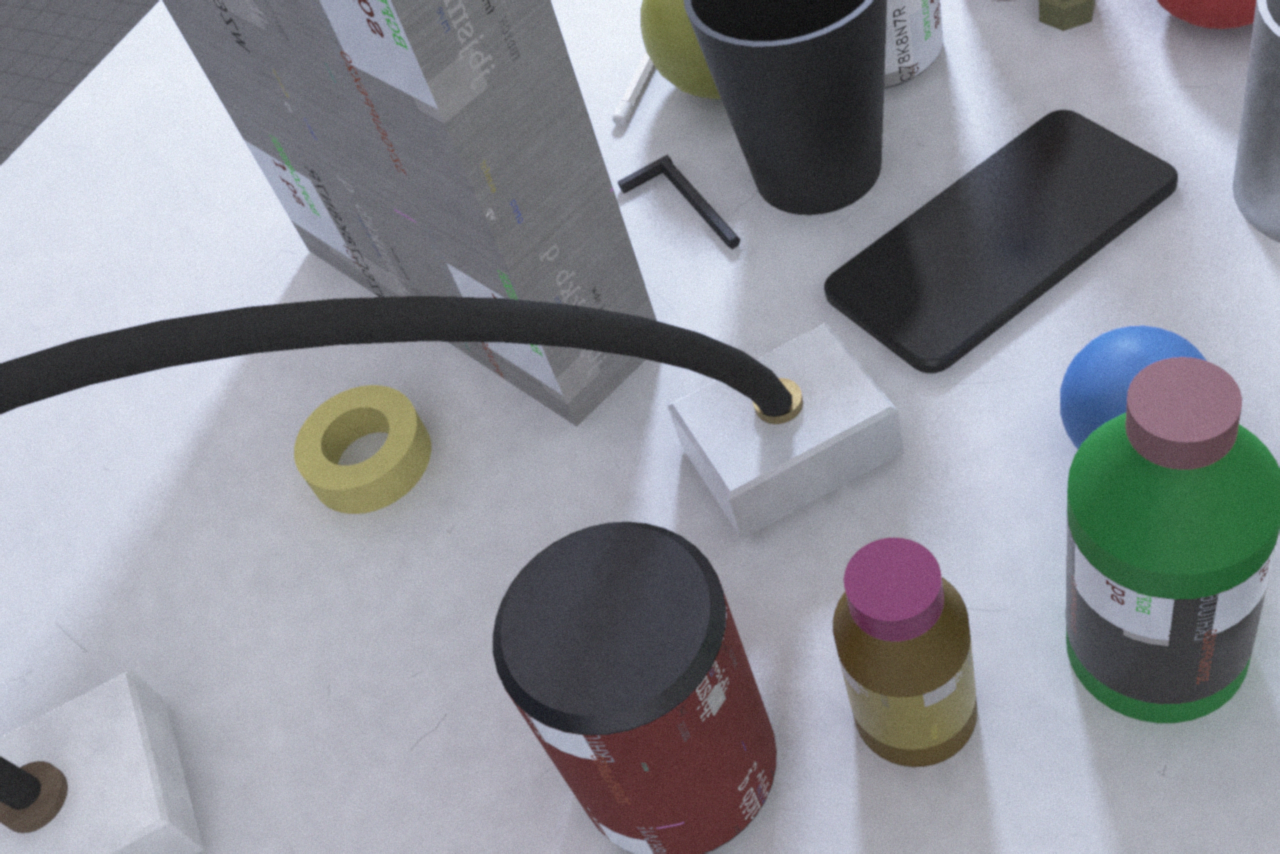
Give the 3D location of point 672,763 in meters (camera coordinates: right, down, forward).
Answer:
(0.010, 0.103, 0.436)

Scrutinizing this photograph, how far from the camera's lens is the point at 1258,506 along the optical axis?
1.339 ft

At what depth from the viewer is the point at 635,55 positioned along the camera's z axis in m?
0.776

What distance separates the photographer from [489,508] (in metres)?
0.610

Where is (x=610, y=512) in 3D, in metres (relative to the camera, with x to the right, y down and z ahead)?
(-0.012, 0.036, 0.594)

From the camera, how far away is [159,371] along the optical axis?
710 millimetres

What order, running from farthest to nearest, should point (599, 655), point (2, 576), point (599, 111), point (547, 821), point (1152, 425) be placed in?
point (599, 111) → point (2, 576) → point (547, 821) → point (599, 655) → point (1152, 425)

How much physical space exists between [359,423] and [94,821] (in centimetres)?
20.4

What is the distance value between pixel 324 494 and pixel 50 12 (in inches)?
77.27

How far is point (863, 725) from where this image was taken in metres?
0.491

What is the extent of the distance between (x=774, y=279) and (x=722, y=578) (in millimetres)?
159

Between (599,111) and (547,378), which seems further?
(599,111)

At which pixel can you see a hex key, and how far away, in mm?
[687,193], 692 mm

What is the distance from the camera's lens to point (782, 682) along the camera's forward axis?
52.9 cm

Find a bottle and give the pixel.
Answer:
(905, 654)

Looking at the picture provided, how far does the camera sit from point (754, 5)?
2.143 feet

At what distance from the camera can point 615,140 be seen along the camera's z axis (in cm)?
73.7

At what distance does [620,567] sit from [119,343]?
0.161 m

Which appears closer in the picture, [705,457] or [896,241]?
[705,457]
